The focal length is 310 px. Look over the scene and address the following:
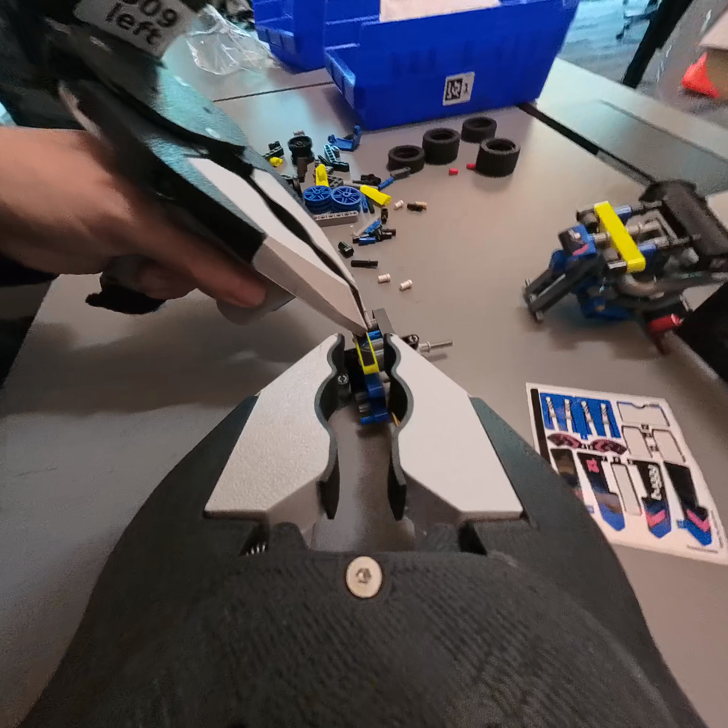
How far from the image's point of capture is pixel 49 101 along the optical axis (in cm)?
85.7

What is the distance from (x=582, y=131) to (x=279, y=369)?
48.3 cm

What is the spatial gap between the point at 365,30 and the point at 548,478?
47.9cm

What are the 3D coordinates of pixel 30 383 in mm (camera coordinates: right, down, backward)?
(-236, 14, -216)

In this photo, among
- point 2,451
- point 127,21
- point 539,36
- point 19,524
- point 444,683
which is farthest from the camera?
point 539,36

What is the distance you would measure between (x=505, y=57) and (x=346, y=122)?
0.723ft

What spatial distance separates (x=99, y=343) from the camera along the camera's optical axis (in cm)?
23.4

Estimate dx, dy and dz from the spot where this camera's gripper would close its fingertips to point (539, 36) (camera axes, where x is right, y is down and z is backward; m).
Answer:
(0.220, -0.398, -0.231)

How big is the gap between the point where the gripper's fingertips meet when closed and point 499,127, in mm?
442

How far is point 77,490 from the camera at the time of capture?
0.568 ft

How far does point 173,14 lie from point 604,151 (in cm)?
44.3

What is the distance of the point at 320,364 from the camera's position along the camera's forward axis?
10.8cm

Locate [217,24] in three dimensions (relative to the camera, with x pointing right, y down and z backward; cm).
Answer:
(-27.1, -62.7, -56.5)

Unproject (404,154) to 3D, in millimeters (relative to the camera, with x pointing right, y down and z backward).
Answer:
(48, -250, -363)

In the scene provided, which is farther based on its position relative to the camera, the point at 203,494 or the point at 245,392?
the point at 245,392

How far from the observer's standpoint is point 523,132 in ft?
1.304

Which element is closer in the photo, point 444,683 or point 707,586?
point 444,683

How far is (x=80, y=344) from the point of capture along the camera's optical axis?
23.5 centimetres

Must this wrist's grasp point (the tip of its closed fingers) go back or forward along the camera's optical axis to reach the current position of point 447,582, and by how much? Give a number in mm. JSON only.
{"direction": "back", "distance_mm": 104}

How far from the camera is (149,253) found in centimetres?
13.4

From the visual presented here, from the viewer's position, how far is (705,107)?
2.021 meters

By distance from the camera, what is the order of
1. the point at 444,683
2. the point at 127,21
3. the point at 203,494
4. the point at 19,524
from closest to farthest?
1. the point at 444,683
2. the point at 203,494
3. the point at 127,21
4. the point at 19,524

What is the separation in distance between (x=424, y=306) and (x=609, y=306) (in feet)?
0.402

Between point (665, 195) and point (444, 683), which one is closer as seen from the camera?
point (444, 683)

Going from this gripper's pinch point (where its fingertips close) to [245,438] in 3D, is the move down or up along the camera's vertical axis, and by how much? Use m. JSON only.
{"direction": "down", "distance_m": 0.034}

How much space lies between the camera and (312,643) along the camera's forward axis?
1.68 inches
